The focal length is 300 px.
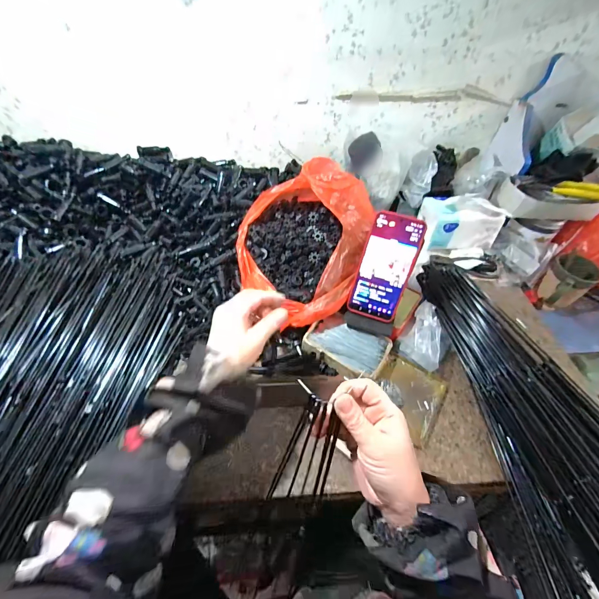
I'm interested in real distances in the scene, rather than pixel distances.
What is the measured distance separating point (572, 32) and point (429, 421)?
2.542ft

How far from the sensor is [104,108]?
0.628m

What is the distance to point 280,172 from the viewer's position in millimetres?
730

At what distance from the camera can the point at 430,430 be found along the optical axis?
17.71 inches

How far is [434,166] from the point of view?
0.633 meters

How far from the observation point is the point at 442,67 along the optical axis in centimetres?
60.1

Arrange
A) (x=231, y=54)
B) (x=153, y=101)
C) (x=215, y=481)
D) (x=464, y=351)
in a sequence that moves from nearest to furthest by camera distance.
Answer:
(x=215, y=481) < (x=464, y=351) < (x=231, y=54) < (x=153, y=101)

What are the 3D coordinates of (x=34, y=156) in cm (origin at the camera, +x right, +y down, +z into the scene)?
(-52.9, -28.4, 60.6)

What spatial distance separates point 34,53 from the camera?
543 mm

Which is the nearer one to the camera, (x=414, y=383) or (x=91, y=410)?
(x=91, y=410)

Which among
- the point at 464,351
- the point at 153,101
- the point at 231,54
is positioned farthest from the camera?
the point at 153,101

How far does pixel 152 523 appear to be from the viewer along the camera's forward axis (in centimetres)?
27.9

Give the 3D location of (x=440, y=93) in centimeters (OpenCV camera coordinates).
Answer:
(29.6, -43.3, 63.9)

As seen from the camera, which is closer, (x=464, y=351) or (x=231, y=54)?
(x=464, y=351)

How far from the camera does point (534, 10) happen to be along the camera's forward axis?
0.554 m

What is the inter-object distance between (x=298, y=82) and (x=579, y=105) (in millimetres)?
614

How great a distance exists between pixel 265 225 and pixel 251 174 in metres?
0.249

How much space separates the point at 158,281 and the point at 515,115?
32.26 inches

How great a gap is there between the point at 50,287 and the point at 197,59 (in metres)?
0.489

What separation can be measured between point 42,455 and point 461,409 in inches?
22.69

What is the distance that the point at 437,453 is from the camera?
1.415 feet

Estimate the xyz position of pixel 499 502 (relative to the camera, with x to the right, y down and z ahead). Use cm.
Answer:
(26.0, 26.4, 39.6)

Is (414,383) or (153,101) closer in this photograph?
(414,383)
